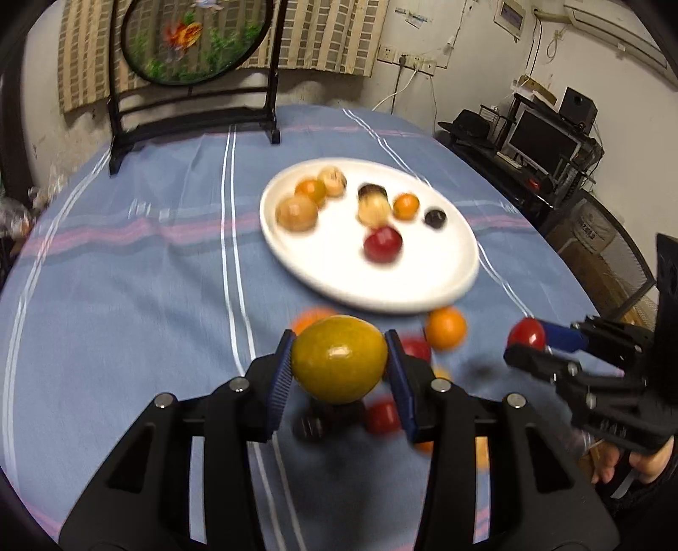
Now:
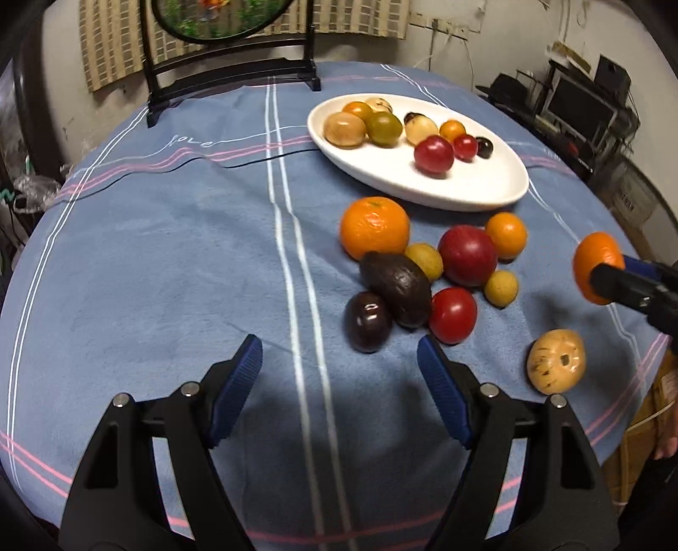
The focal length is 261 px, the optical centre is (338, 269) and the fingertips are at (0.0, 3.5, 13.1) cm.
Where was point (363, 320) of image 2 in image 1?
[308, 431]
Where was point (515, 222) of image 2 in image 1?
[455, 319]
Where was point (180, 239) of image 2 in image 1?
[144, 333]
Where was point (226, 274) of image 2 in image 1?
[190, 376]
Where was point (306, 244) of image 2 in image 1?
[258, 352]
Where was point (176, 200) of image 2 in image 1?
[137, 290]
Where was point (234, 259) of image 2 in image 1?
[196, 362]
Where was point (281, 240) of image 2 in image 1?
[235, 348]
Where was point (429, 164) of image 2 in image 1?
[377, 254]
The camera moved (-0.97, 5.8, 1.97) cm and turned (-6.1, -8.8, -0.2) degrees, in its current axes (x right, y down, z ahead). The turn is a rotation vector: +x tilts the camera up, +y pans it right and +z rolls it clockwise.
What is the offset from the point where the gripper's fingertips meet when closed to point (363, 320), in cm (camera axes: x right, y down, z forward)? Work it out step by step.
Same point in image 1: (308, 431)
Lens distortion: too large to triangulate
Depth by eye: about 12.7 cm
Right of the camera = (x - centre x) * depth / focal length = (363 - 338) * 12.7 / 261 = 1.2 cm
Down from the camera = (y - centre y) * depth / focal length = (320 - 269) * 12.7 / 261 = 2.5 cm
From the fingertips = (right, down, depth) - fingertips = (1.2, 2.5, 12.7) - (0.0, 3.5, 13.1) = (1.2, -1.0, -0.4) cm
Between the fingers? maybe
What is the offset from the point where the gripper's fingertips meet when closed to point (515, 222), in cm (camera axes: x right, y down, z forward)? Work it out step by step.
Same point in image 1: (455, 319)
Lens distortion: too large to triangulate
Depth by eye: about 16.8 cm
Right of the camera: about 13.9 cm
Down from the camera: about -3.7 cm
From the fingertips = (right, down, depth) - fingertips = (13.9, -3.7, 16.8) - (0.0, 3.5, 13.1) = (13.9, -7.2, 3.7) cm
Between the fingers? no
